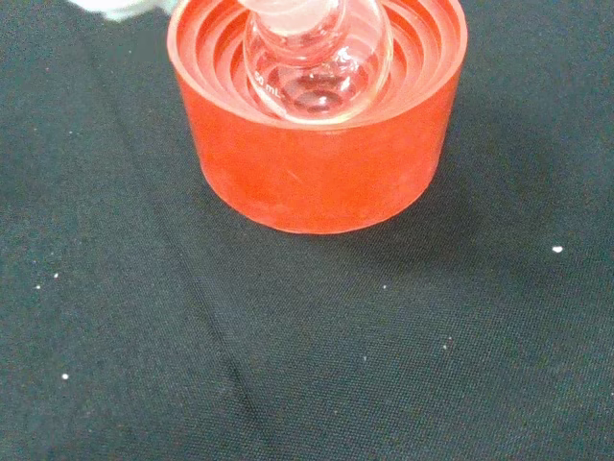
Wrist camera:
the depth at pixel 222,301?

0.186 metres

How far is pixel 298,192 from where the picture was taken?

0.184 metres

What is the distance between the camera and pixel 419,265?

0.191 metres

How far does the camera sit from pixel 596,424?

0.160 metres

